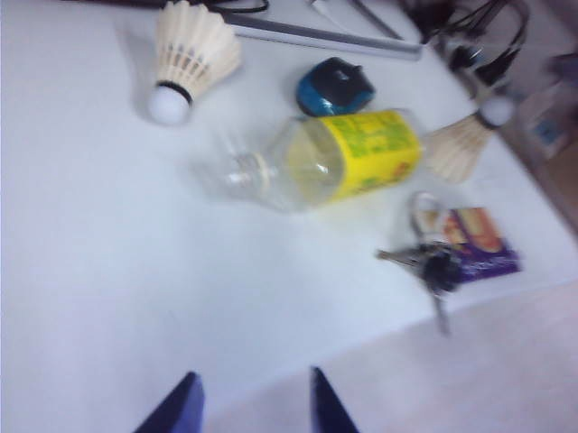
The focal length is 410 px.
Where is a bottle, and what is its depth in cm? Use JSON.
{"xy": [321, 160], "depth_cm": 27.3}
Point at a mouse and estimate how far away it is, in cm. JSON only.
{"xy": [336, 87], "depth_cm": 35.6}
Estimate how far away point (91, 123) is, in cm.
27.2
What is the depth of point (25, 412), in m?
0.18
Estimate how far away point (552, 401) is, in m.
0.39
